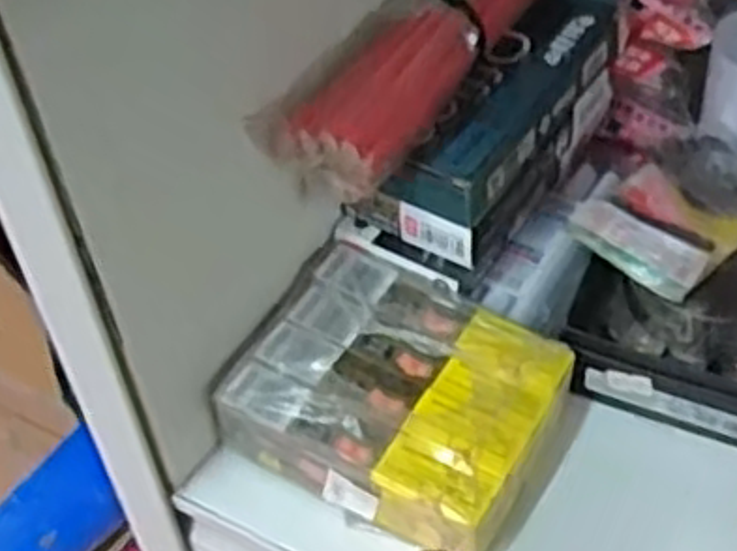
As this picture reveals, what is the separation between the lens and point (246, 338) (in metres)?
0.52

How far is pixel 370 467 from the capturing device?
0.47m

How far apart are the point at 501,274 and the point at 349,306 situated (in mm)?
83

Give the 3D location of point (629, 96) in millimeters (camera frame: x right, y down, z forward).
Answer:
(150, -103, 622)

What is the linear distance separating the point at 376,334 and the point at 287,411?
5.5 cm

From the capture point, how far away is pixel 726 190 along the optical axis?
52.1cm

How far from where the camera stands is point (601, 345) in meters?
0.50

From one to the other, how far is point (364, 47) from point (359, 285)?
111mm

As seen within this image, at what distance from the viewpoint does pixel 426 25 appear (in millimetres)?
496

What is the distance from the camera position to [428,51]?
48.5cm

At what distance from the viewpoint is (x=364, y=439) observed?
1.562 feet

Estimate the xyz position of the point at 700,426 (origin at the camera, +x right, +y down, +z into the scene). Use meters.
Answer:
(0.154, 0.070, 0.499)

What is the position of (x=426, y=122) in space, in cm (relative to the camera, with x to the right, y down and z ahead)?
(2.6, -6.7, 48.5)

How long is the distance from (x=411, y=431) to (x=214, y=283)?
107 mm

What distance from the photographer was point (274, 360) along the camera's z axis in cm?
49.8

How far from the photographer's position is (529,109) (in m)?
0.51

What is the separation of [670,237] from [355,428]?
0.17 m

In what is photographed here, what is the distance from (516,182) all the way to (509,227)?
0.04 m
